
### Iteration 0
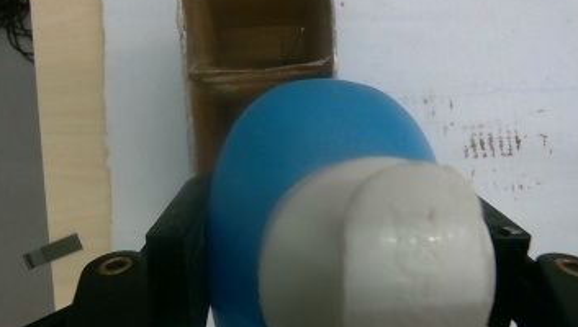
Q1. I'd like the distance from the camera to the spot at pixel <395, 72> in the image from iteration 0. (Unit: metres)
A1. 0.423 meters


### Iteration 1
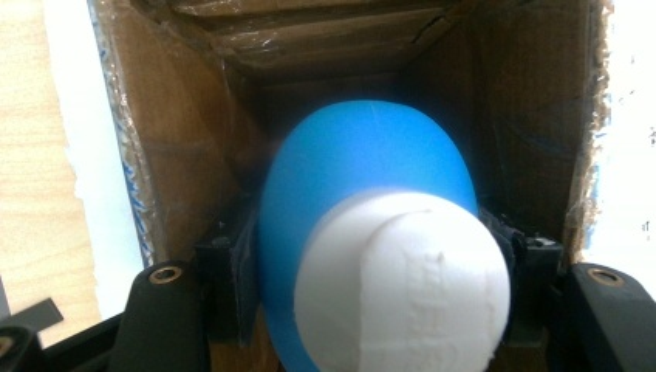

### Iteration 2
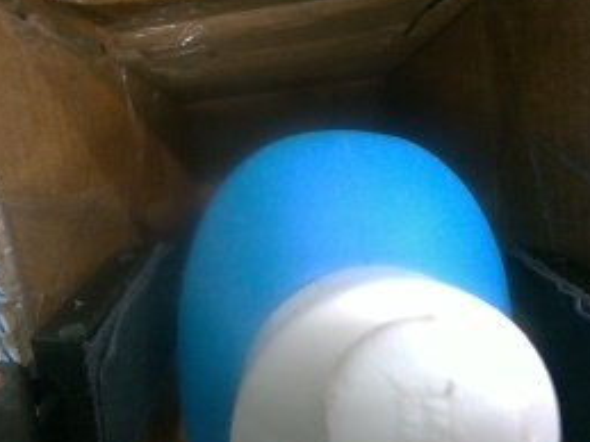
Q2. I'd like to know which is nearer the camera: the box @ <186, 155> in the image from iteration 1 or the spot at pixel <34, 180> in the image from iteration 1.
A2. the box @ <186, 155> in the image from iteration 1


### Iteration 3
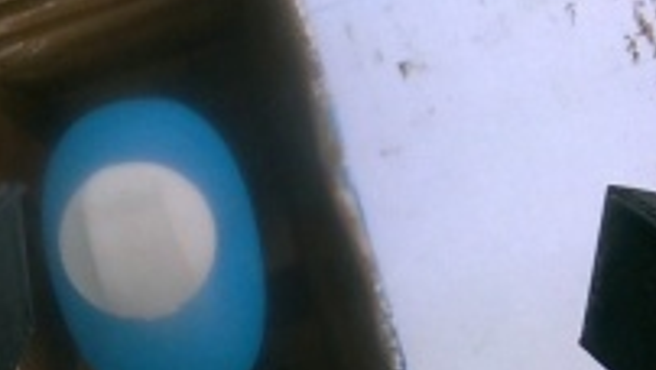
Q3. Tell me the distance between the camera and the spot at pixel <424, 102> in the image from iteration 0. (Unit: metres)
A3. 0.425 meters

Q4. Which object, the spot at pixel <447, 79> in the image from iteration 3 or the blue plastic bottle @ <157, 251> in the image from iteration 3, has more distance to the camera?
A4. the spot at pixel <447, 79> in the image from iteration 3

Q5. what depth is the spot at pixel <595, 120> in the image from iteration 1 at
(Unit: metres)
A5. 0.072 meters

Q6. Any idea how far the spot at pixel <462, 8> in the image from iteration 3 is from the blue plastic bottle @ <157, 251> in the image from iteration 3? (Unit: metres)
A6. 0.258 meters

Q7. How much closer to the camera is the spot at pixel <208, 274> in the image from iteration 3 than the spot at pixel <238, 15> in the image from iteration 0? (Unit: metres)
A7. 0.223 meters

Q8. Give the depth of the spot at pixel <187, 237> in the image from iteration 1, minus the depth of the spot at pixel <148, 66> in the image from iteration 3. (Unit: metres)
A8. -0.248 meters

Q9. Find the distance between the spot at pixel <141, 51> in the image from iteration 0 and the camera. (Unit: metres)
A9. 0.411 meters

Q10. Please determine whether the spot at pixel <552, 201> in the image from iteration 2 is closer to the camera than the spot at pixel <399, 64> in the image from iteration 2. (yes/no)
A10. yes

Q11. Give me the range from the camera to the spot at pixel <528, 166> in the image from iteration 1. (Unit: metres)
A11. 0.092 meters

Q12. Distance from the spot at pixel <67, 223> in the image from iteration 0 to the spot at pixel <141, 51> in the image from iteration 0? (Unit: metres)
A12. 0.223 meters

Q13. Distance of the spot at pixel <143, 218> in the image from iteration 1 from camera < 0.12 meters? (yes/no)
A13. yes

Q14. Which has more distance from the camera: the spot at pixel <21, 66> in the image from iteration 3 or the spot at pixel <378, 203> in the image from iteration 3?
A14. the spot at pixel <378, 203> in the image from iteration 3

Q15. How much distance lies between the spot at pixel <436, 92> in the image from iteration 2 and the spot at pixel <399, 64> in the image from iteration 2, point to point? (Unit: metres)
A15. 0.043 meters

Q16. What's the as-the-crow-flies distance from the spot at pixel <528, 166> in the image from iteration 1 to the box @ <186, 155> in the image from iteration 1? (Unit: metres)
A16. 0.095 meters

